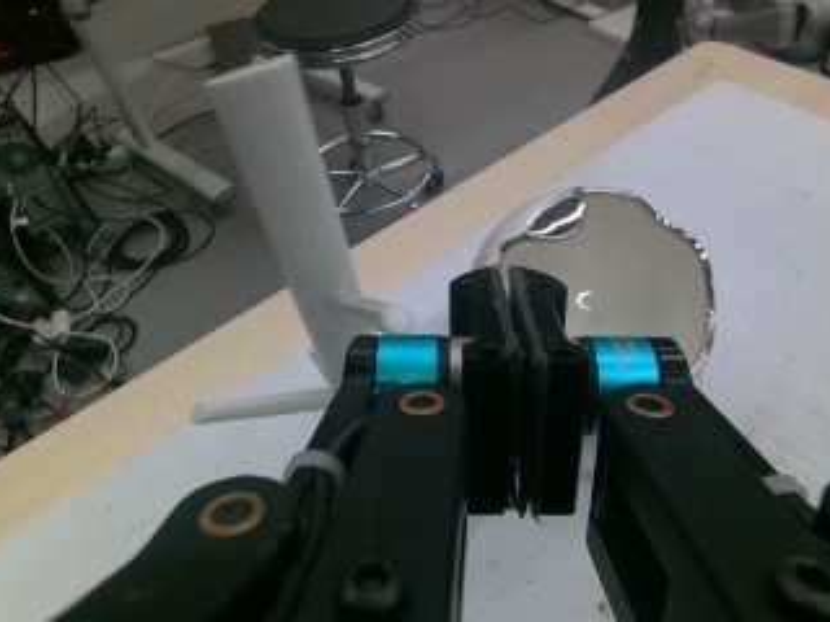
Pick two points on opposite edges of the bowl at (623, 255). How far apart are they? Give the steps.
Physical span ≈ 12.0 cm
Edges: (524, 206), (709, 344)
Span in pixels = √((709 - 524)² + (344 - 206)²) = 231 px
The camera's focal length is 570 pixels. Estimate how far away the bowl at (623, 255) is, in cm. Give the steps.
Depth = focal length × physical span / span in pixels = 570 × 12.0 / 231 = 29.6 cm
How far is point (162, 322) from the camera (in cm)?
127.8
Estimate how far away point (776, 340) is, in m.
0.374
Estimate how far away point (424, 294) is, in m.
0.419
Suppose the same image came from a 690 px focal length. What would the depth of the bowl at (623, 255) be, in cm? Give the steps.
Depth = focal length × physical span / span in pixels = 690 × 12.0 / 231 = 35.8 cm
